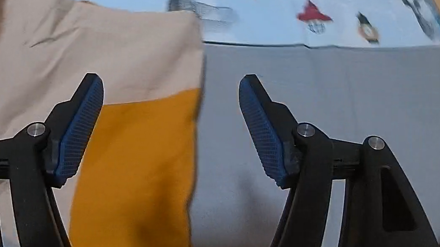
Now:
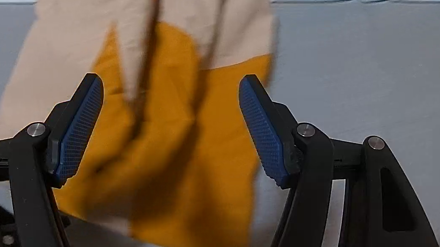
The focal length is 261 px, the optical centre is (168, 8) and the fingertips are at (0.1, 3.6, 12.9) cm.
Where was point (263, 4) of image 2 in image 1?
[193, 39]
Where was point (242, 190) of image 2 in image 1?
[179, 216]
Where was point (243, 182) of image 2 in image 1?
[180, 209]
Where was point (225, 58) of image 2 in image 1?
[152, 91]
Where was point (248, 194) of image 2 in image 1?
[185, 220]
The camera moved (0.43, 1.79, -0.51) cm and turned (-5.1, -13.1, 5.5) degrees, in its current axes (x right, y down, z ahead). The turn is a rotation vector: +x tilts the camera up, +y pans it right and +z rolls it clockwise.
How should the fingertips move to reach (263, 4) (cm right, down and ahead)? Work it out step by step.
Same point in image 1: (193, 39)
Lens distortion: small
Corrected for the turn = (193, 39) rotated by (5.1, 13.1, -5.5) degrees = (257, 11)
Parallax in y = 11 - 4 = 7 px, too small to triangulate
Depth by eye ~ 33.3 cm
Right of the camera ~ 12.7 cm
Down from the camera ~ -0.6 cm
From the fingertips = (right, down, depth) - fingertips = (12.7, -0.6, 33.3) - (0.1, 3.6, 12.9) = (12.6, -4.2, 20.4) cm
Between the fingers? no
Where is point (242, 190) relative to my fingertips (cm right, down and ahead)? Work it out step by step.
Same point in image 1: (179, 216)
Lens distortion: too large to triangulate
Depth by eye ~ 20.3 cm
Right of the camera ~ 7.2 cm
Down from the camera ~ 17.8 cm
From the fingertips = (right, down, depth) - fingertips = (7.2, 17.8, 20.3) - (0.1, 3.6, 12.9) = (7.1, 14.2, 7.4) cm
Between the fingers? no
